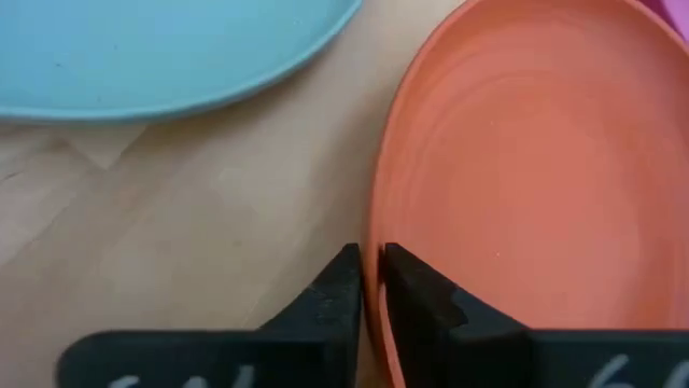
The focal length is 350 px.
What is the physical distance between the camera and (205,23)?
0.11m

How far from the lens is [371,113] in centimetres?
12.5

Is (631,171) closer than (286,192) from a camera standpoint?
No

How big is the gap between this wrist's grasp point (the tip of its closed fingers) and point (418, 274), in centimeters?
2.8

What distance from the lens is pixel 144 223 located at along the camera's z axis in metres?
0.10

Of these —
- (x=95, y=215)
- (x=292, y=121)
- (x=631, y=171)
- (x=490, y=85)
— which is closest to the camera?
(x=95, y=215)

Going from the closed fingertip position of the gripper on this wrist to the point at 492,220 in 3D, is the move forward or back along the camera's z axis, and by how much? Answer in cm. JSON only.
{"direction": "forward", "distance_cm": 2.4}

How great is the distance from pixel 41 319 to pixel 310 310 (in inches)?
2.91

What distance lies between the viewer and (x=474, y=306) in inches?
2.62

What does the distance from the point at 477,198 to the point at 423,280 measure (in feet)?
0.21

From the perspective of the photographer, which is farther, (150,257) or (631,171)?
(631,171)

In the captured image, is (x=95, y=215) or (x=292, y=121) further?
(x=292, y=121)

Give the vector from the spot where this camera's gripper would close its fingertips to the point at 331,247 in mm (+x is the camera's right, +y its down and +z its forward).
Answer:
(-14, -2, 5)

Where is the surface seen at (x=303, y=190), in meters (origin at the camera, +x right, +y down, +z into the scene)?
(-0.013, -0.002, 0.113)

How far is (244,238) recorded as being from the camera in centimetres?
10.6

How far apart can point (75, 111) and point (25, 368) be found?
0.209 ft

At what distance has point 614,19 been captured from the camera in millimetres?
142

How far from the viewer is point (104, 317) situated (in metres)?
0.09

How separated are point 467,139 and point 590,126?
0.07 m

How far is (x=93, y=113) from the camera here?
8.3 centimetres

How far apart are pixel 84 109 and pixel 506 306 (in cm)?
14.8

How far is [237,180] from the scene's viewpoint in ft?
0.35

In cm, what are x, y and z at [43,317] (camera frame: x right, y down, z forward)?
(-7.5, 3.0, 8.7)

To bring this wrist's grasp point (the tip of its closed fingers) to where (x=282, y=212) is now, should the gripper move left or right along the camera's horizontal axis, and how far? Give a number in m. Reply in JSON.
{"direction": "left", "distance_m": 0.029}

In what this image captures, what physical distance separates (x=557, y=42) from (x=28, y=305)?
0.652ft

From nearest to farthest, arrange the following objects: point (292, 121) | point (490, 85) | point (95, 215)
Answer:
point (95, 215), point (292, 121), point (490, 85)

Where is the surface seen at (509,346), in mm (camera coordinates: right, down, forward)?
(20, 18, 42)
